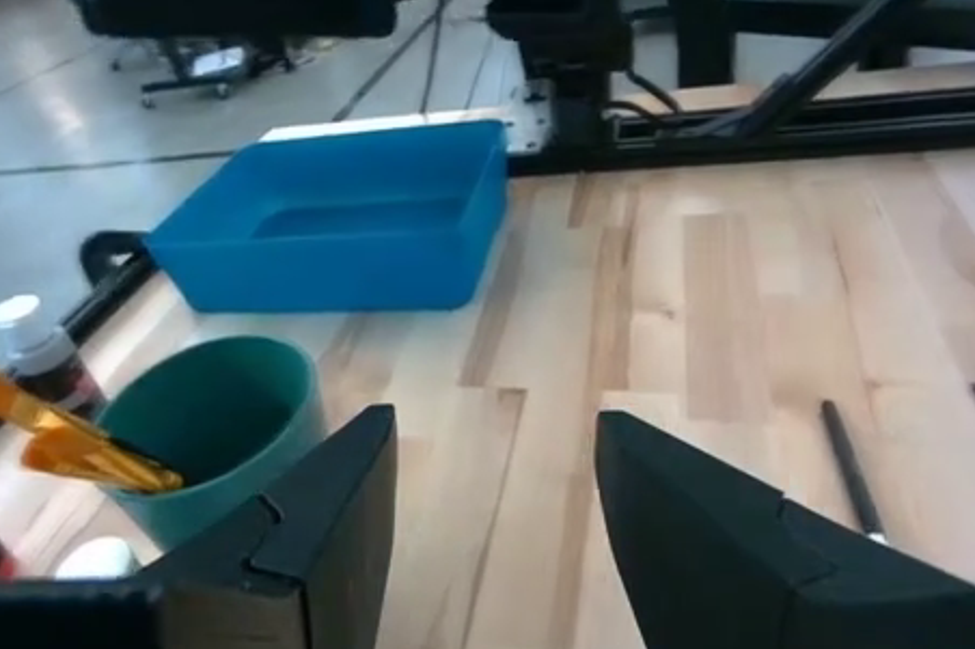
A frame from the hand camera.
How much lateral travel brings the tool tip in line with the green cup near (218, 412)? A rough figure will do. Tell me briefly. Maybe 101 mm to the left.
would 400 mm of forward travel leave the gripper short of the green cup near (218, 412)
Answer yes or no. No
